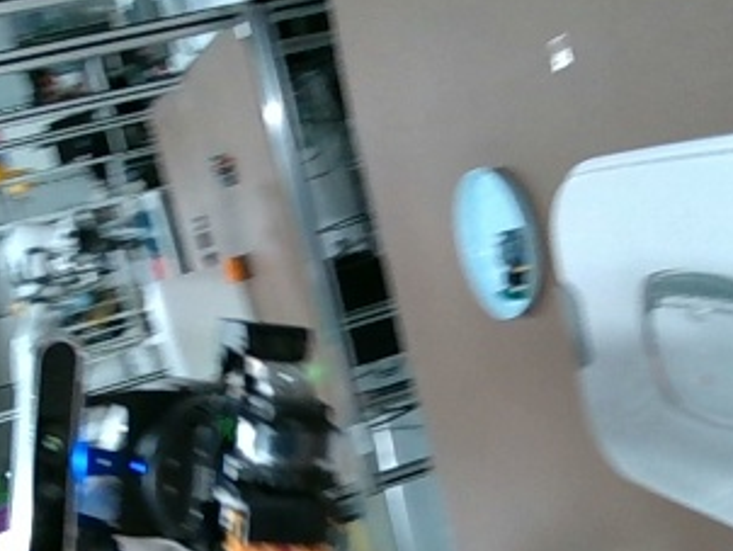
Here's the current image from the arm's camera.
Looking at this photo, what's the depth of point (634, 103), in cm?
About 85 cm

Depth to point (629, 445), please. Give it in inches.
About 27 in

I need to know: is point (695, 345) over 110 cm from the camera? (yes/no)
No

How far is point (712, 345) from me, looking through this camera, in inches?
About 22 in

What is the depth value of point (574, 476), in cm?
About 114 cm

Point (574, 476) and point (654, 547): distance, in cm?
About 17 cm

